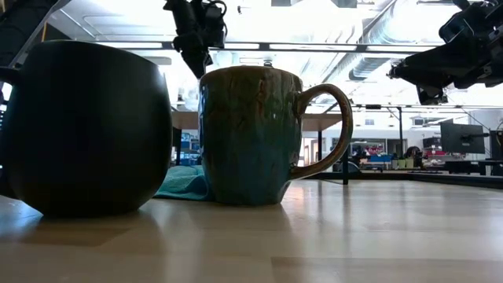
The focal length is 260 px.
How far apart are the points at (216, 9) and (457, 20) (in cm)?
53.4
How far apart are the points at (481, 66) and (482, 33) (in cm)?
6.1
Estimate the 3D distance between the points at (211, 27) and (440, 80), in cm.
54.7
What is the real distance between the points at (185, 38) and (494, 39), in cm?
51.7
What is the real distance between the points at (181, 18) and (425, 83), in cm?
53.8
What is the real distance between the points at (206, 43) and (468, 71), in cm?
53.5
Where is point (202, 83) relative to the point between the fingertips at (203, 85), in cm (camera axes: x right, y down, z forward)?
-0.1, -0.3, -0.5
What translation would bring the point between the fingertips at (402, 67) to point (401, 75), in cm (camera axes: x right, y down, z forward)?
0.6, 0.9, 1.1
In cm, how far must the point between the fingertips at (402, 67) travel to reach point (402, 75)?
1.7
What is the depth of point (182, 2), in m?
0.62
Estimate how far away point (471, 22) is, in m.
0.37
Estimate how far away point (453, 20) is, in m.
0.39
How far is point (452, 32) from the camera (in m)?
0.40
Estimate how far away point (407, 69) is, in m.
0.40
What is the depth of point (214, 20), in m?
0.69
